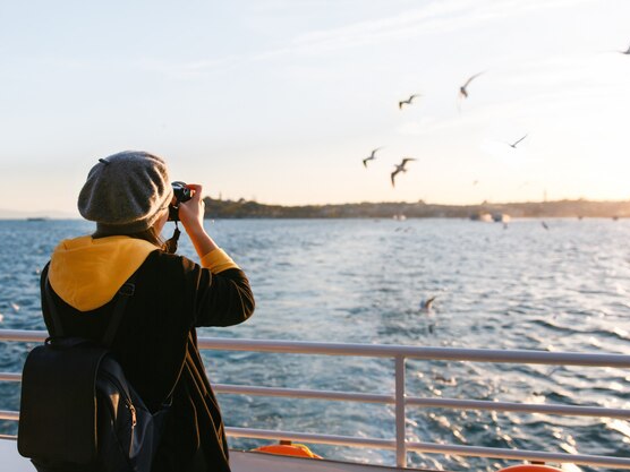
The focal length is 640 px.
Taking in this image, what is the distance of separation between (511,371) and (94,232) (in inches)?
473

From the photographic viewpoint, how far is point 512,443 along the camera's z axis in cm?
864

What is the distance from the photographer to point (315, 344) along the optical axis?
2591 mm

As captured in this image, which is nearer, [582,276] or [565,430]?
[565,430]

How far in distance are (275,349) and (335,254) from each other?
35793mm

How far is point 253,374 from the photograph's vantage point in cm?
1174

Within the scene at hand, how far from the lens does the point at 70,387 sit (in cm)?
128

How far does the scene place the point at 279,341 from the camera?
2.69 m

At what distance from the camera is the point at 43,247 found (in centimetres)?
5027

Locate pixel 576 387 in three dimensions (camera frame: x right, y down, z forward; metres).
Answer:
(4.69, 2.73, 11.68)

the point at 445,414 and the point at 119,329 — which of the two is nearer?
the point at 119,329

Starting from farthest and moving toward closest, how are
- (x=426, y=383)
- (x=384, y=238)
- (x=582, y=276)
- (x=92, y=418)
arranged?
(x=384, y=238) → (x=582, y=276) → (x=426, y=383) → (x=92, y=418)

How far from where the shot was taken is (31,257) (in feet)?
136

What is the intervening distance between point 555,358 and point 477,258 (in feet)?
141

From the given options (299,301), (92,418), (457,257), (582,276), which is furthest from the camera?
(457,257)

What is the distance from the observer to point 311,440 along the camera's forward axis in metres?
2.81

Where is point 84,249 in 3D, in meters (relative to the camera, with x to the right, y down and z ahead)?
(-0.48, 0.03, 1.32)

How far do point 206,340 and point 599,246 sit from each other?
66.6 metres

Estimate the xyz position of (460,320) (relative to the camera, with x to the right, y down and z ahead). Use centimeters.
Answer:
(426, 249, 1893)

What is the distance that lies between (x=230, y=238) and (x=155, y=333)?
52450 mm

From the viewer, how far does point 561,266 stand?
39.9m

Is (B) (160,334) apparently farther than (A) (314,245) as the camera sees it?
No

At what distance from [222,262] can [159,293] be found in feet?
0.63
